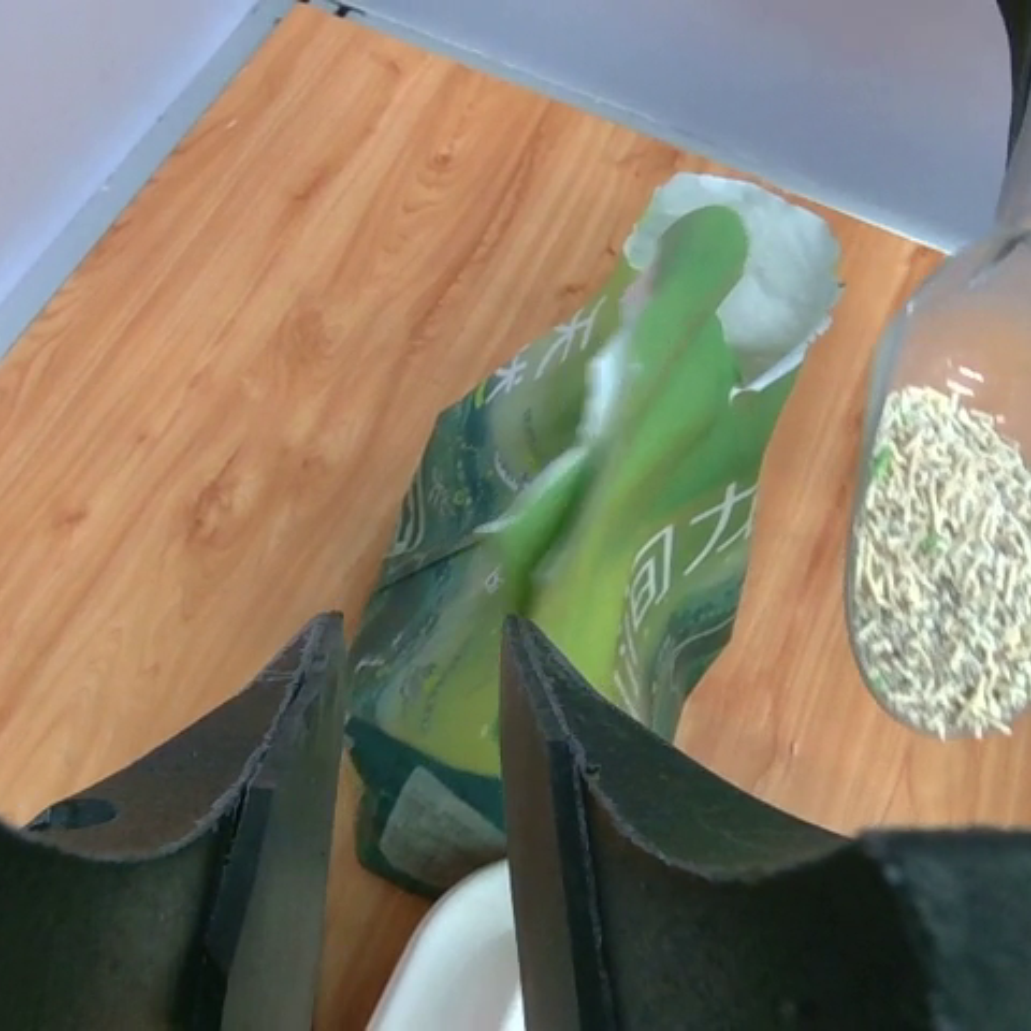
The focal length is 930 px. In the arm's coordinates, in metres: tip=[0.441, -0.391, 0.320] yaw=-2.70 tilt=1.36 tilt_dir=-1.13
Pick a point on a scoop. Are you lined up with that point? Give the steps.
Scoop: pixel (1023, 334)
Where the gripper would land if it went straight down: (420, 840)
Gap right in the image ≈ 0.140 m
Gap up in the image ≈ 0.085 m
Image right, in the arm's axes = (cos(yaw), sin(yaw)) = (cos(-2.70), sin(-2.70)) = (-0.904, -0.427)
Image up, in the arm's axes = (-sin(yaw), cos(yaw)) = (0.427, -0.904)
Move = gap right * image right + gap up * image up = 0.140 * (-0.904, -0.427) + 0.085 * (0.427, -0.904) = (-0.090, -0.137) m
Goal = tip + move = (0.441, -0.391) + (-0.090, -0.137) = (0.351, -0.528) m
Distance to move = sqrt((-0.090)^2 + (-0.137)^2) = 0.164 m
Lined up (within 0.02 m)? 0.164 >= 0.02, so no
